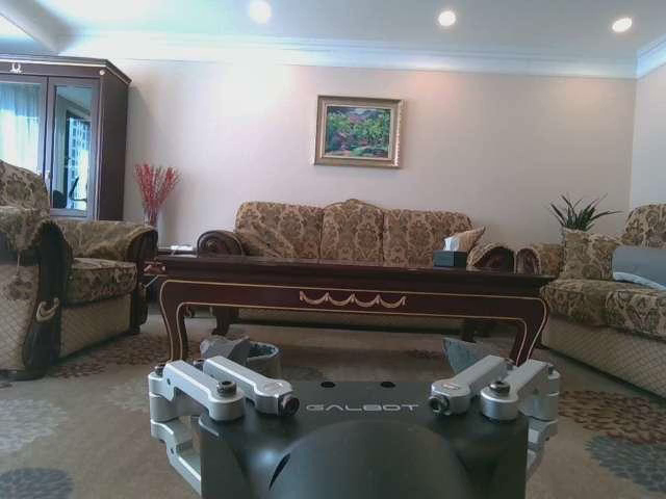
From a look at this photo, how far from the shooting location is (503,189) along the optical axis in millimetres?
3774

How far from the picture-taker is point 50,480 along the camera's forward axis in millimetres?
943

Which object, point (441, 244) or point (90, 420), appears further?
point (441, 244)

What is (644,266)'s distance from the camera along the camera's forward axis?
6.770ft

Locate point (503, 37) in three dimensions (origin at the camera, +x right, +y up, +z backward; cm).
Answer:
(156.4, 192.2, -361.7)

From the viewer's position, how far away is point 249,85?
149.96 inches

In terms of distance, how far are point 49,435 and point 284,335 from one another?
1.56 metres

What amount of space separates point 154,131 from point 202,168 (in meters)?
0.58

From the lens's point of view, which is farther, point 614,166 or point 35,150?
point 614,166

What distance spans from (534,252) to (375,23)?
236.0 cm

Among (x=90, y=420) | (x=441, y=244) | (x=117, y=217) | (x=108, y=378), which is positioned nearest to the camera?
(x=90, y=420)

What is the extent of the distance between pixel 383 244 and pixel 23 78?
3.35m

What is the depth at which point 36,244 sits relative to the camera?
1491 mm

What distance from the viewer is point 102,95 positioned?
11.173 ft

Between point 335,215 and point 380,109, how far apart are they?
44.15 inches

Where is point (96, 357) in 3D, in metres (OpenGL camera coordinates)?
(-1.101, -0.499, -1.918)

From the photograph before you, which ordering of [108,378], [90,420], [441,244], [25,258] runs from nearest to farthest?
1. [90,420]
2. [25,258]
3. [108,378]
4. [441,244]

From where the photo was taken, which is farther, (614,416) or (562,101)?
(562,101)

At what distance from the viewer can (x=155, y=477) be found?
974 mm

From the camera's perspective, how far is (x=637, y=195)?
12.148ft

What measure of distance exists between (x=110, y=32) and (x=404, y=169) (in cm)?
304.5

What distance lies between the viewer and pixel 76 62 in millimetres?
3370

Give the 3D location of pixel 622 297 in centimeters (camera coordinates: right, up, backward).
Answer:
(129.7, -20.2, -177.8)
